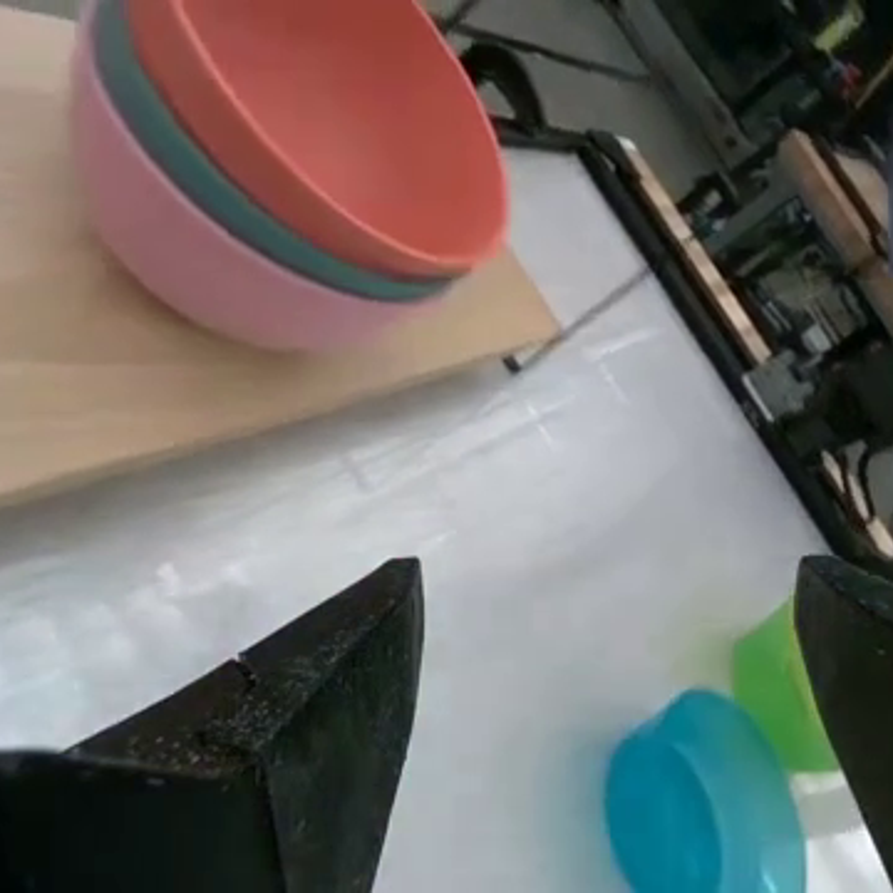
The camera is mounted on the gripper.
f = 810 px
[INFO] EE-frame delta to the dark green bowl at pixel (164, 137) (centimetres; positive means right and up and forward): [-9.7, 6.1, 10.2]
[INFO] end effector approach offset of the pale pink bowl at pixel (214, 281) (centimetres): 12.0
[INFO] L/R of the pale pink bowl at pixel (214, 281) w.r.t. gripper: left
